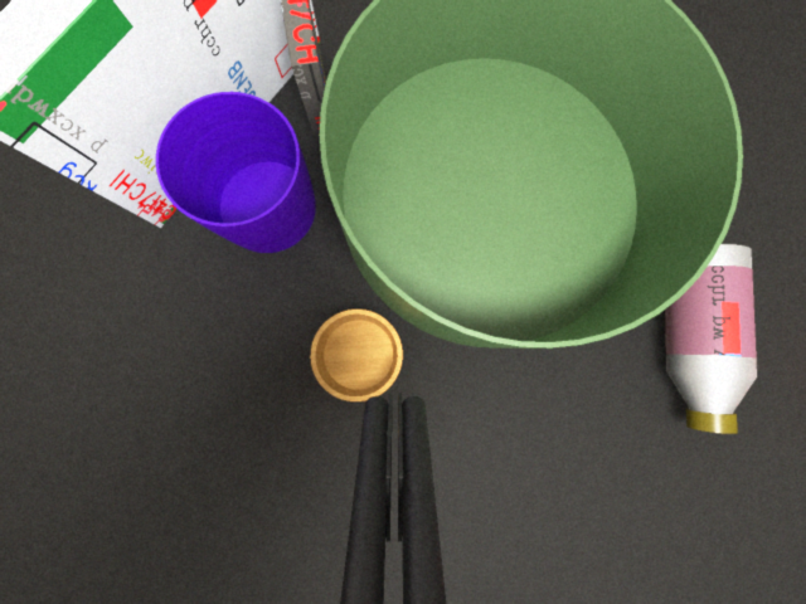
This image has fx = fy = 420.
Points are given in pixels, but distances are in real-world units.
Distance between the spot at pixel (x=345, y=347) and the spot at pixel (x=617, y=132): 28.6 cm
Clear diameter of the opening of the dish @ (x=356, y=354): 5.9 cm
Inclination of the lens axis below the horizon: 83 degrees
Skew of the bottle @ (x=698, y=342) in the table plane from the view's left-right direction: 87 degrees
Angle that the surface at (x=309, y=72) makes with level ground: 90 degrees
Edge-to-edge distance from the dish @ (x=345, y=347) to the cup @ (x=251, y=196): 6.7 cm
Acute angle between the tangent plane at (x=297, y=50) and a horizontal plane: 0 degrees
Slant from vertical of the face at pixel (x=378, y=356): 90 degrees
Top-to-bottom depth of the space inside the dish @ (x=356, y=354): 2.3 cm
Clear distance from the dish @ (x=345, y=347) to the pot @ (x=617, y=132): 1.1 cm
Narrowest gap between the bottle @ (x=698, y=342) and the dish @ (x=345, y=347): 20.2 cm
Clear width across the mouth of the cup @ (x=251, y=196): 8.2 cm
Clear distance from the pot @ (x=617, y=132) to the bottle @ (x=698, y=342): 1.9 cm
